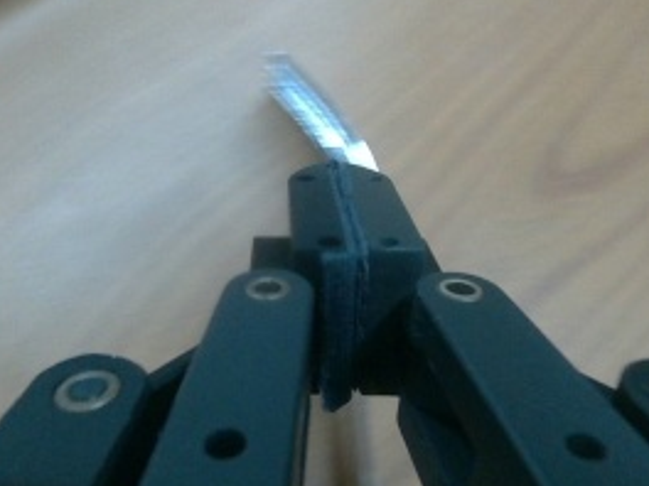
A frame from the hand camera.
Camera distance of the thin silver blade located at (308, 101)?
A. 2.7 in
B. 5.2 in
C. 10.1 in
B
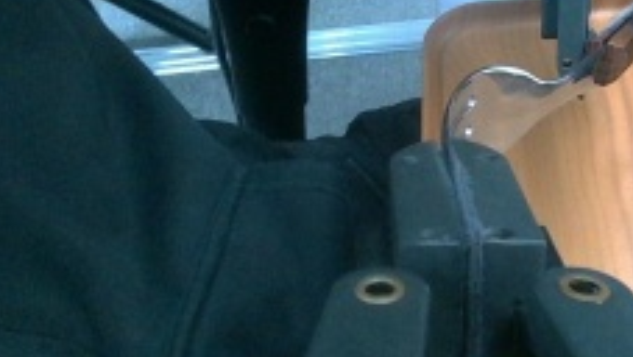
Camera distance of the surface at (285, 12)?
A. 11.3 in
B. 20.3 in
B
